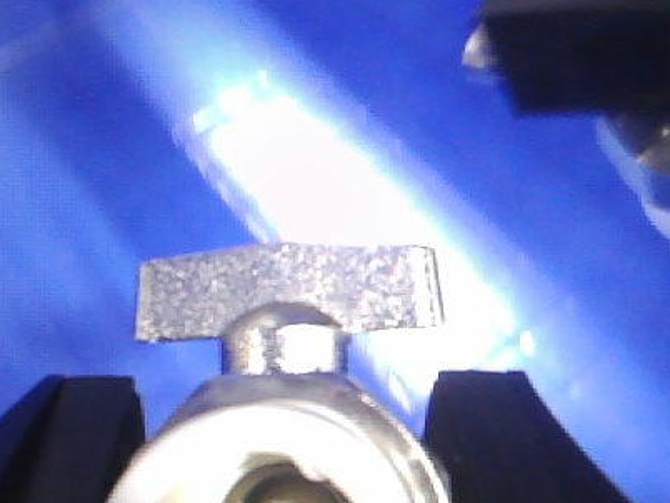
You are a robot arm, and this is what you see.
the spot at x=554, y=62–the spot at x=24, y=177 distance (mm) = 259
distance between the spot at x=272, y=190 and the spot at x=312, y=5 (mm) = 94
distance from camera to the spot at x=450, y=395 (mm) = 105
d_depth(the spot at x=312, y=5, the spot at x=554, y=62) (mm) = 239
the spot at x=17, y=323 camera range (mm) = 302
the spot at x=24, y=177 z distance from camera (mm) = 326
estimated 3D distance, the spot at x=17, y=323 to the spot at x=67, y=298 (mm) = 20
